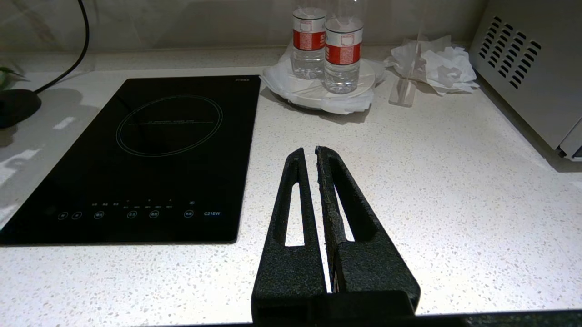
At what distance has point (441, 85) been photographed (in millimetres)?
582

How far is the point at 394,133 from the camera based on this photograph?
0.506 m

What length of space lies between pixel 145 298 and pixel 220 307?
8.3 centimetres

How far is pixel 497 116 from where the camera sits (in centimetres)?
53.7

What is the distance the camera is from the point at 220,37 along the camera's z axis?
67.1 centimetres

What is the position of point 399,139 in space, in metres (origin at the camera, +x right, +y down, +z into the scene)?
(0.185, -0.045, 0.496)

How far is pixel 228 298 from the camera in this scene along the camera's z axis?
1.028ft

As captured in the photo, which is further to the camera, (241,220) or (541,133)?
(541,133)

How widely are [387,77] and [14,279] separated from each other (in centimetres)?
68.8

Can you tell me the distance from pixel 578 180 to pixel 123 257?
2.079ft

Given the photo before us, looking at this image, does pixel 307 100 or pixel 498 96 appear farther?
pixel 498 96

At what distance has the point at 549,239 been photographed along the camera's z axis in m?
0.356

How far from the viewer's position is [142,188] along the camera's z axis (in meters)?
0.424

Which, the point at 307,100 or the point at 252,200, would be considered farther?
the point at 307,100

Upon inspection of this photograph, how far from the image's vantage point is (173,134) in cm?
51.4

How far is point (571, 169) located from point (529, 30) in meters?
0.236

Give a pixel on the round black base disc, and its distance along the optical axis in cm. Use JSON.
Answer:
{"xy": [16, 106], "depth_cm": 57.1}

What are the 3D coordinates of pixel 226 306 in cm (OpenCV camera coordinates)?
(-6.7, 14.9, 30.7)
